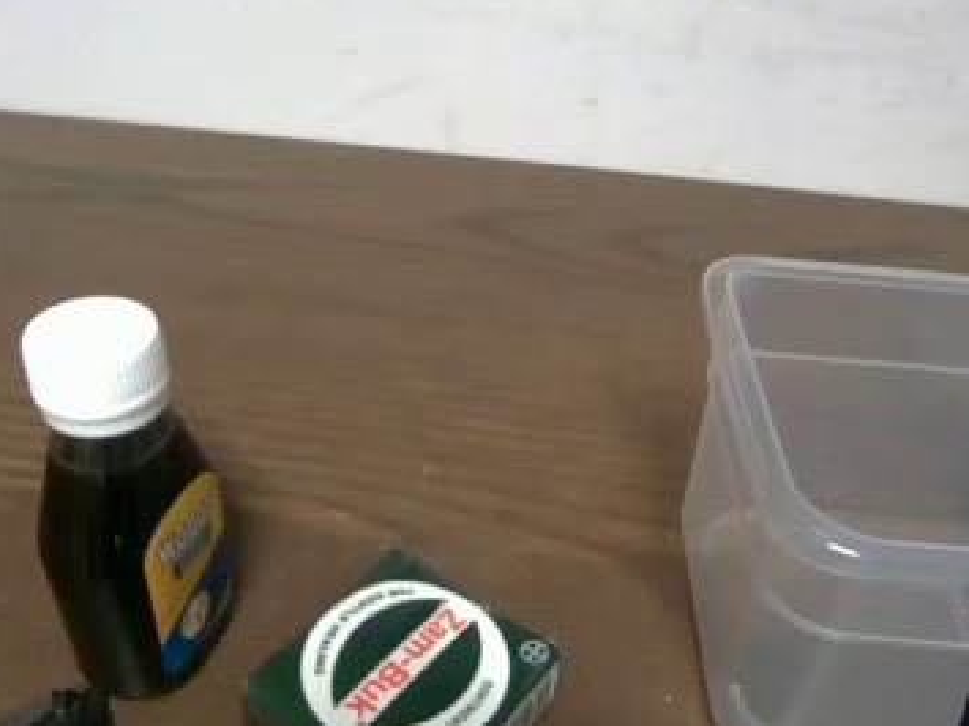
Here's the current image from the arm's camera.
(1) which is deeper the green Zam-Buk box at [397, 700] or the container at [921, 388]
A) the green Zam-Buk box
B) the container
Solution: B) the container
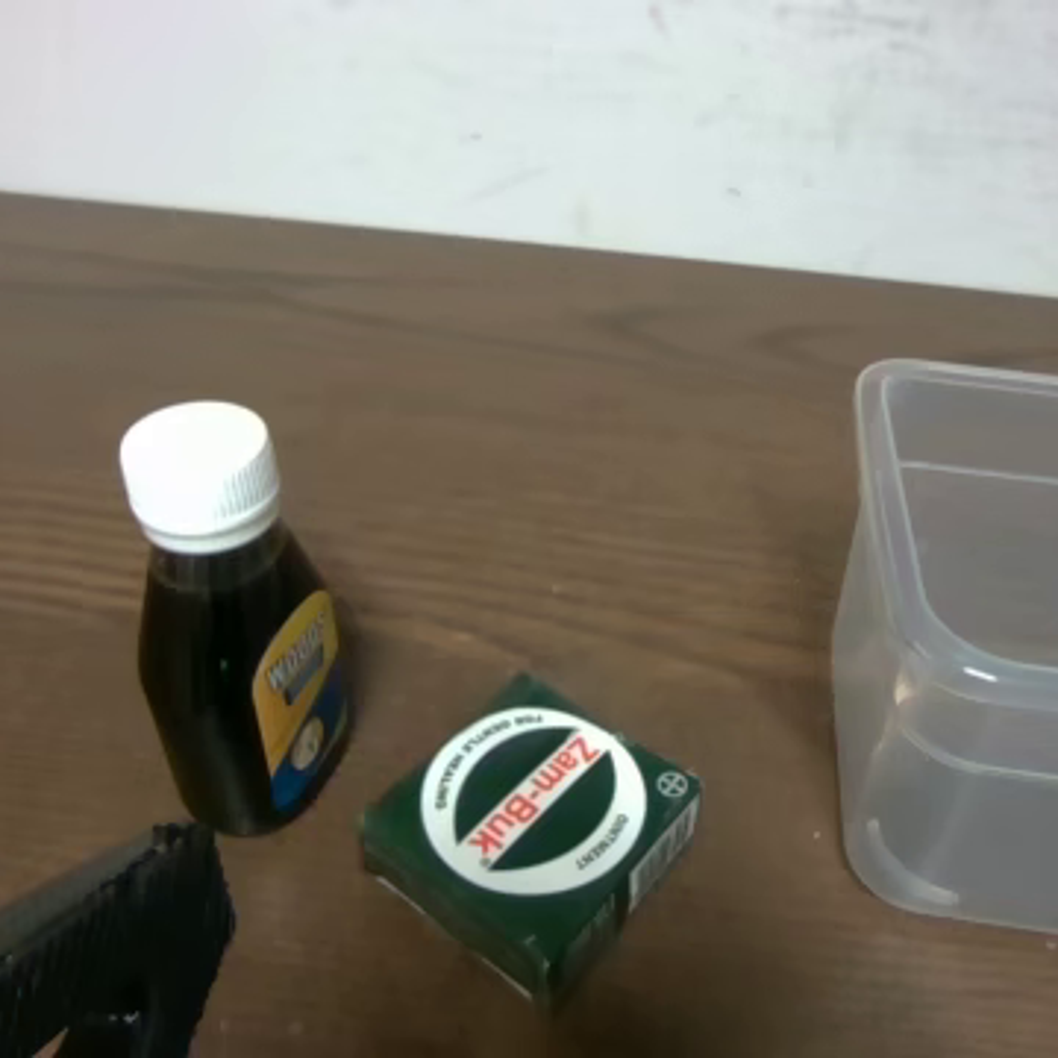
(2) which is deeper the green Zam-Buk box at [524, 836] or the white cap at [192, 454]
A) the green Zam-Buk box
B) the white cap
Solution: A) the green Zam-Buk box
